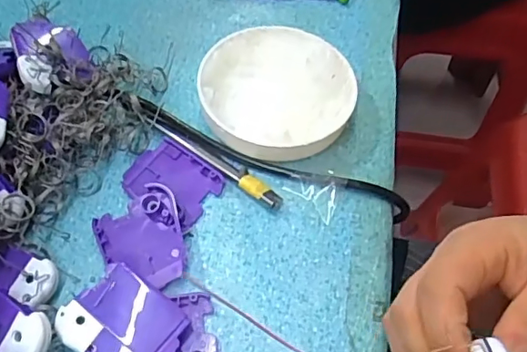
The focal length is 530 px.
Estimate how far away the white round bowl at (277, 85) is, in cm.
37.1
